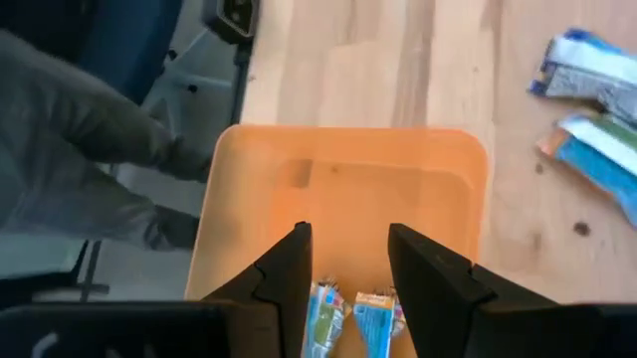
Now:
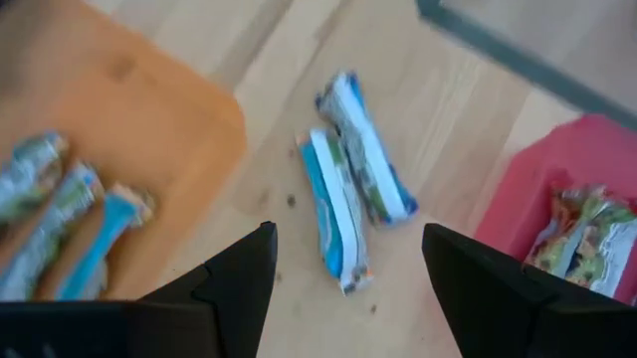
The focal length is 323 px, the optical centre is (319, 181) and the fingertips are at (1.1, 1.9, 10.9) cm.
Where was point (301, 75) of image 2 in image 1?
[493, 77]
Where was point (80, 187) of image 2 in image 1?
[325, 309]
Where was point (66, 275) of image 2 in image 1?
out of view
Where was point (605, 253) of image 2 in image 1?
out of view
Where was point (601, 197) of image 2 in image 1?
out of view
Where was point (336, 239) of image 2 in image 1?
out of view
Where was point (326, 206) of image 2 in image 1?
out of view
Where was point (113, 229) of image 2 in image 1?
[381, 347]
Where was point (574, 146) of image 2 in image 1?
out of view
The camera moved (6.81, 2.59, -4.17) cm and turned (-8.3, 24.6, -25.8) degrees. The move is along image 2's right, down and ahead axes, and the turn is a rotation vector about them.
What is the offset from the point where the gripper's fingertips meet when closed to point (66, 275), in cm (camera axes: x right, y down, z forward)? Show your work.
In image 1: out of view, so can't triangulate
Depth by eye ≈ 25.6 cm
Right of the camera ≈ -20.4 cm
Down from the camera ≈ 7.6 cm
From the fingertips = (right, down, depth) - fingertips = (-20.4, 7.6, 25.6) - (1.1, 1.9, 10.9) = (-21.5, 5.7, 14.7) cm
Between the fingers? no
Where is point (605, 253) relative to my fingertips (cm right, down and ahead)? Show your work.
In image 1: out of view, so can't triangulate
Depth by eye ≈ 25.9 cm
Right of the camera ≈ 23.2 cm
Down from the camera ≈ 5.8 cm
From the fingertips = (right, down, depth) - fingertips = (23.2, 5.8, 25.9) - (1.1, 1.9, 10.9) = (22.1, 3.9, 15.0) cm
Between the fingers? no
